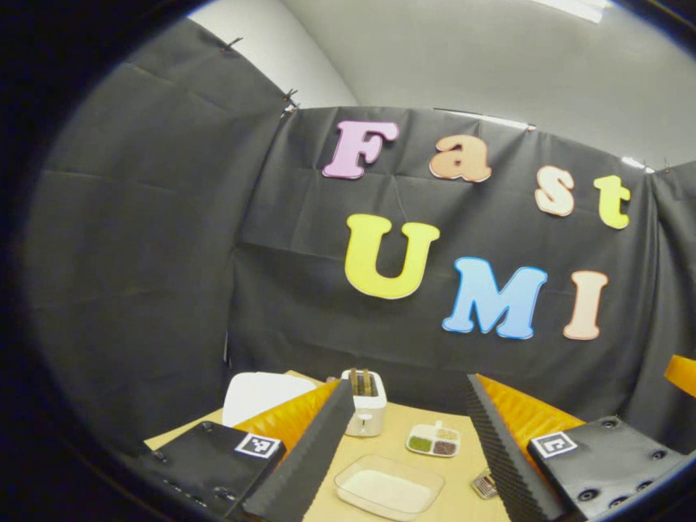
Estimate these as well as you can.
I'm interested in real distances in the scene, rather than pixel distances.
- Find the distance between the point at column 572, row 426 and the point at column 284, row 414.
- About 133mm
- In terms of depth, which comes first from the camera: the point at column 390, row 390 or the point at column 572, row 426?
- The point at column 572, row 426
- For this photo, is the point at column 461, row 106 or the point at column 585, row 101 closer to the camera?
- The point at column 585, row 101
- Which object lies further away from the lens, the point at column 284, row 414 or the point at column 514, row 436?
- The point at column 284, row 414
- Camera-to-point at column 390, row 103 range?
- About 2555mm
